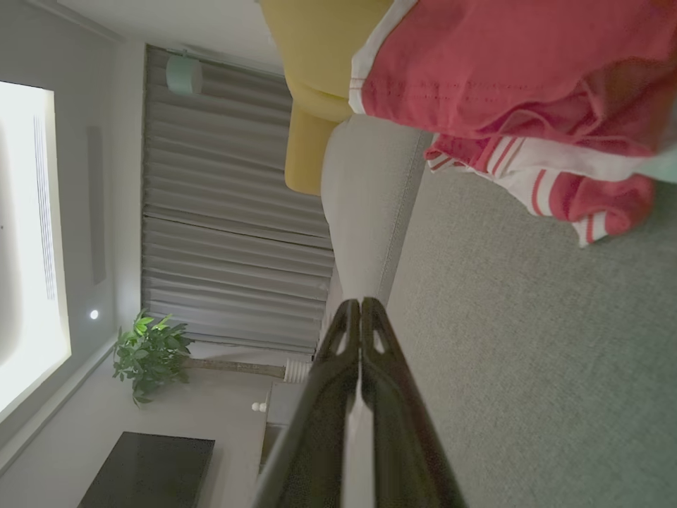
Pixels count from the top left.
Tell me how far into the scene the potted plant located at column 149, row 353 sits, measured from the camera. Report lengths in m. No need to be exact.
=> 3.19 metres
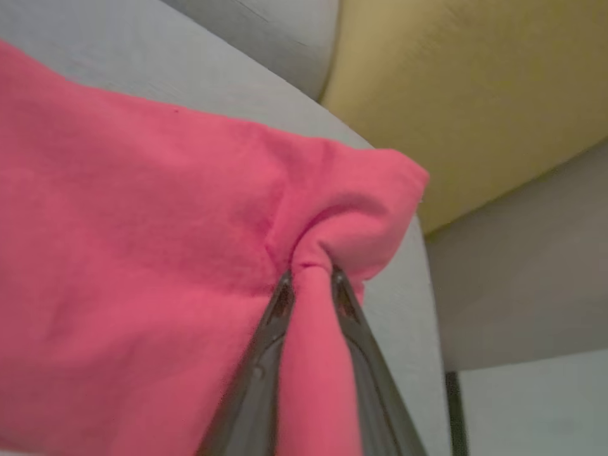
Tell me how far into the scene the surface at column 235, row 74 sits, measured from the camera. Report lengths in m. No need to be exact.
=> 0.28 metres
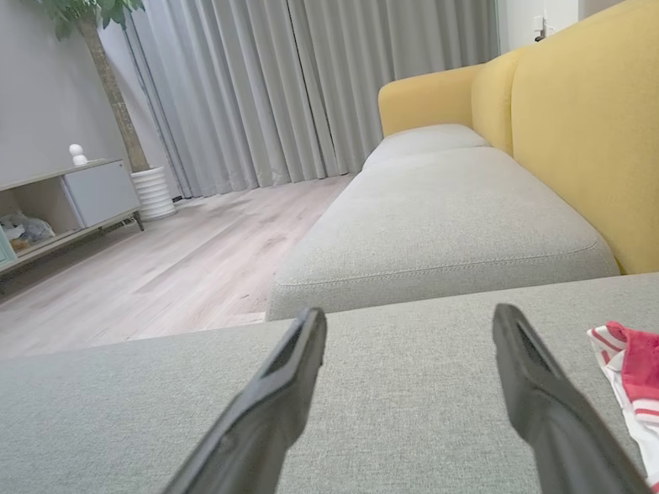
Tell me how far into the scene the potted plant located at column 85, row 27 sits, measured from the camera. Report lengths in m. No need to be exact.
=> 3.11 metres
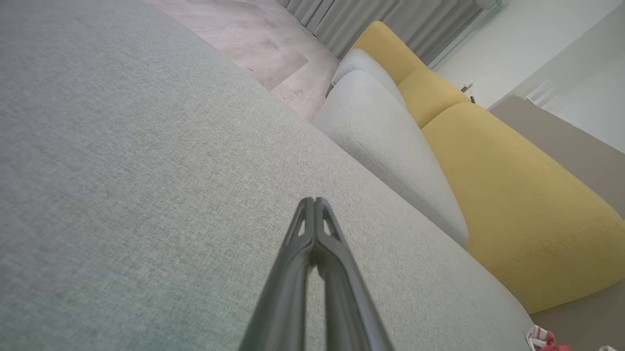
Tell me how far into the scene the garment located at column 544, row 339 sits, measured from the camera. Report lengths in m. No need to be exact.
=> 0.37 metres
